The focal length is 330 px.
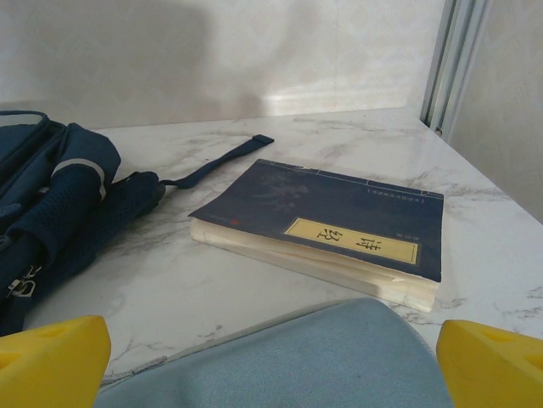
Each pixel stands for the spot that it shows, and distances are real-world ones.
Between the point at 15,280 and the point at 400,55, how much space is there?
1.597 feet

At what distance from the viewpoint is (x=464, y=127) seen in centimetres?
45.2

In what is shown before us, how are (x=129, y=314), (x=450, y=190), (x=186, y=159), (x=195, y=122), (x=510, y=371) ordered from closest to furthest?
(x=510, y=371) < (x=129, y=314) < (x=450, y=190) < (x=186, y=159) < (x=195, y=122)

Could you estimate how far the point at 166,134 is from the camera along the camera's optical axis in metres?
0.448

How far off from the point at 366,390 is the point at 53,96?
0.501 meters

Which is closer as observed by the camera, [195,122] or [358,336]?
[358,336]

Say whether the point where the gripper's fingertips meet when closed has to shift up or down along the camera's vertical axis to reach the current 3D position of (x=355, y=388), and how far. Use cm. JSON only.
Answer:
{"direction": "down", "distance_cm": 4.0}

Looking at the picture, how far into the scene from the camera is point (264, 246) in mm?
249

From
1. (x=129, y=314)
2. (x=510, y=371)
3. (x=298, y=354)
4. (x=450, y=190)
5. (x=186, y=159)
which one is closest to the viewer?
(x=510, y=371)

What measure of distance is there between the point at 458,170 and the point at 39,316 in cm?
39.2

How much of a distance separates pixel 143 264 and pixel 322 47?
0.353 metres

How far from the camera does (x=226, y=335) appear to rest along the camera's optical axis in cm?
20.5

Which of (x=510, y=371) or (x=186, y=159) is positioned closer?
(x=510, y=371)

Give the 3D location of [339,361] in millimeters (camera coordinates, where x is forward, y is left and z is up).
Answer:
(148, -31, -69)

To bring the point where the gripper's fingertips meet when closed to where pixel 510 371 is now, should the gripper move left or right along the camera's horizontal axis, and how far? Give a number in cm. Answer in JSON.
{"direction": "right", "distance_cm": 4.7}

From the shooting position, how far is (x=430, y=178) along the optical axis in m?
0.341

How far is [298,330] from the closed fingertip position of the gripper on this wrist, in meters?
0.075

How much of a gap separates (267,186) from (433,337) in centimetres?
17.9

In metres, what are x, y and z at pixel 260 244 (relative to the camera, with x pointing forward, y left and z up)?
(0.249, 0.008, -0.028)

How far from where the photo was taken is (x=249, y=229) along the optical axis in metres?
0.252

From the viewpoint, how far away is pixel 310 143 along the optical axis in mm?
412

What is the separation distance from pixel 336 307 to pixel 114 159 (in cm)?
24.7

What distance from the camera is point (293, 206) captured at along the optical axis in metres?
0.280

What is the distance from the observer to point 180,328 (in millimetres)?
210

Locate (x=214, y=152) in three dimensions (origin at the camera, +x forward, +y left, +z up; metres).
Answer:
(0.402, 0.069, 0.065)

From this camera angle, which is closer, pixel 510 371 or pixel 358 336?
pixel 510 371

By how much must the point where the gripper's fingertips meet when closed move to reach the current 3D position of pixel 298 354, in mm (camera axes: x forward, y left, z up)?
(59, -12, -31)
